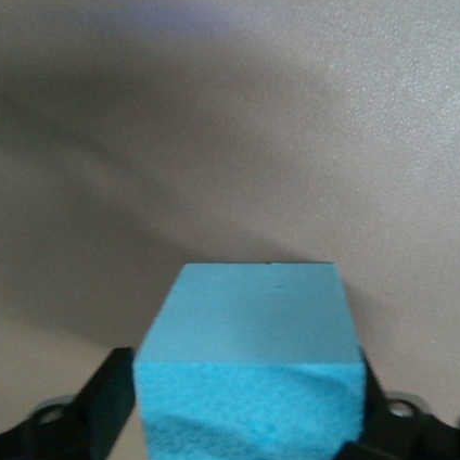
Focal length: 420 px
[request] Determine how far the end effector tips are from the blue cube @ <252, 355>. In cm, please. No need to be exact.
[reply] About 6 centimetres.
